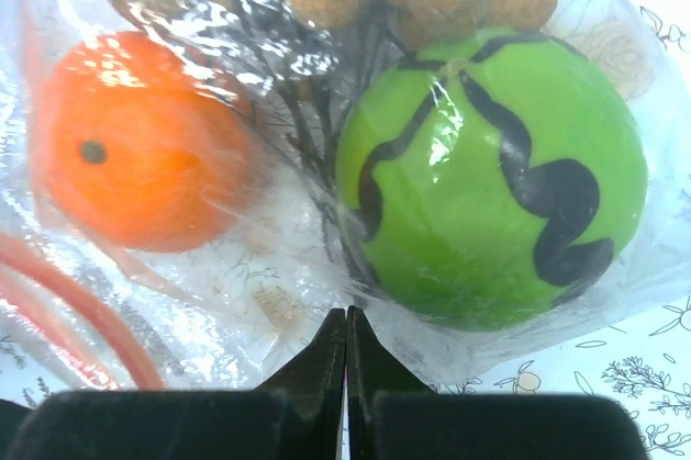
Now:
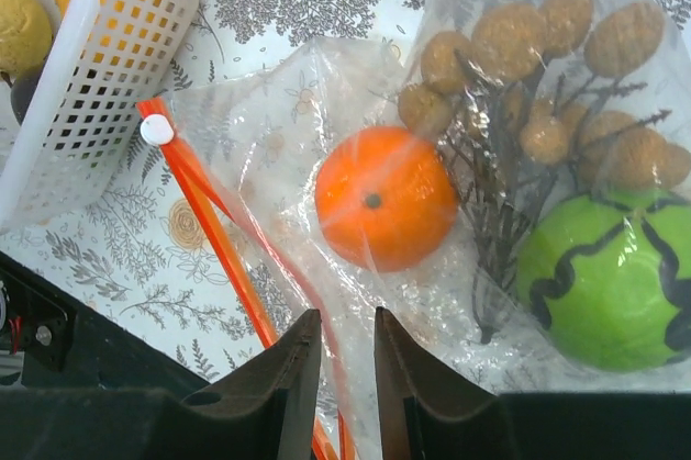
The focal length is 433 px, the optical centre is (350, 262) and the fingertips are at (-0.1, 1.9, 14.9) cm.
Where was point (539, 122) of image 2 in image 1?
out of view
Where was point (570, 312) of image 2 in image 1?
[396, 257]
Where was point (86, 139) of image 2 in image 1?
out of view
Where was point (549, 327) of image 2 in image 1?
[382, 287]
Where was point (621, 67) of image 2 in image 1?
out of view
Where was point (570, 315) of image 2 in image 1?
[398, 262]
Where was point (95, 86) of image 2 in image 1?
out of view
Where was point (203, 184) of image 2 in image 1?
out of view
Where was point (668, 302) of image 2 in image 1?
[525, 210]
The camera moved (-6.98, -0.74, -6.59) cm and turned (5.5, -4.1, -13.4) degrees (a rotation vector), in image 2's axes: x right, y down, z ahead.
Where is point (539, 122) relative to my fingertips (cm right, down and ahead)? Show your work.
In image 1: out of view, so can't triangulate
Depth ≈ 17.8 cm
Right of the camera = (x - centre x) × depth / focal length = (539 - 350) × 17.8 / 433 = 7.8 cm
Down from the camera = (y - centre y) × depth / focal length = (122 - 262) × 17.8 / 433 = -5.8 cm
Offset = (right, down, depth) - fingertips = (7.8, -5.8, 17.8) - (-0.1, 1.9, 14.9) = (7.9, -7.7, 2.9) cm
Would the fingertips close on that exact spot? no
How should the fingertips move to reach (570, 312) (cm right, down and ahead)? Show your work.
In image 1: (396, 257)
Lens distortion: small
With the camera's turn undone = (396, 257) rotated by (-5.5, 4.1, 13.4) degrees = (423, 313)
Disparity in x = 423 - 570 = -147 px
Pixels from centre = 423 - 350 = 73 px
Depth = (focal length × move right - pixels from centre × move ahead) / disparity = (433 × (-6.98) - 73 × (-6.59)) / (-147) = (-3022.34 - (-481.07)) / (-147) = -2541.27 / (-147) = 17.3 cm
Right of the camera = (x - centre x) × depth / focal length = (570 - 350) × 17.3 / 433 = 8.8 cm
Down from the camera = (y - centre y) × depth / focal length = (312 - 262) × 17.3 / 433 = 2.0 cm
Offset = (right, down, depth) - fingertips = (8.8, 2.0, 17.3) - (-0.1, 1.9, 14.9) = (8.9, 0.1, 2.4) cm
Would the fingertips close on that exact spot? no
